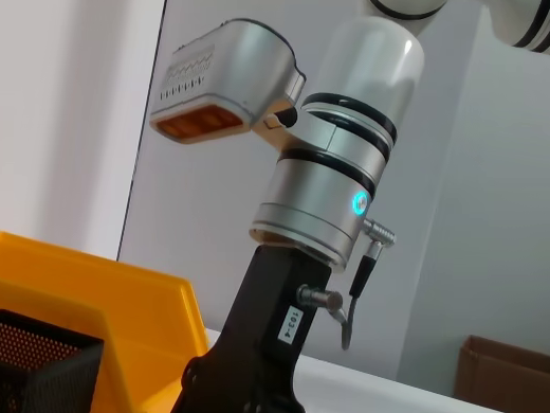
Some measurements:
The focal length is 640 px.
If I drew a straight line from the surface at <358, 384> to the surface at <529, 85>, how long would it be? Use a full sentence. Going straight from the surface at <358, 384> to the surface at <529, 85> covers 7.6 ft.
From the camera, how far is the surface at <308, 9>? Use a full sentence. From the look of it, the surface at <308, 9> is 2.8 ft from the camera.
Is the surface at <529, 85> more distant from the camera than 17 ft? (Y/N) N.
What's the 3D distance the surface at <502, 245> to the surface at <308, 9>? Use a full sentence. The real-world distance between the surface at <502, 245> and the surface at <308, 9> is approximately 7.2 ft.
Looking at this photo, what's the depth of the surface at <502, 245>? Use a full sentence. From the look of it, the surface at <502, 245> is 9.2 ft from the camera.
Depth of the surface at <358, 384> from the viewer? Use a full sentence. From the viewpoint of this photo, the surface at <358, 384> is 2.4 ft away.
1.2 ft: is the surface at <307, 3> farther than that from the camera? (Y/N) Y.
